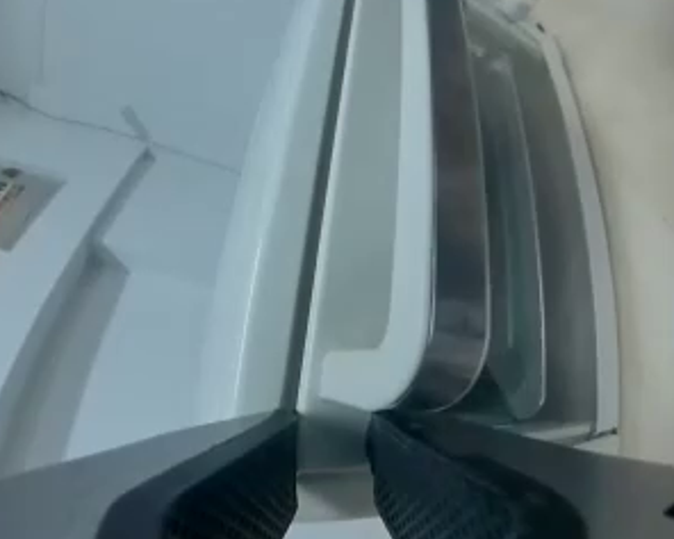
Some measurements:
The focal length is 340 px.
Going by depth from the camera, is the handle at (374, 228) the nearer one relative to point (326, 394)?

no

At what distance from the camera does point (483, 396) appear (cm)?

Point (483, 396) sits about 20.8 centimetres away.

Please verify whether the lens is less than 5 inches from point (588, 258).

no

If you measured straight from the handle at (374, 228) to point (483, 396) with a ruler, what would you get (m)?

Best guess: 0.147 metres.

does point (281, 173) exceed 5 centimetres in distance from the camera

yes

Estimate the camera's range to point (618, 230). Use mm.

The depth is 237 millimetres.

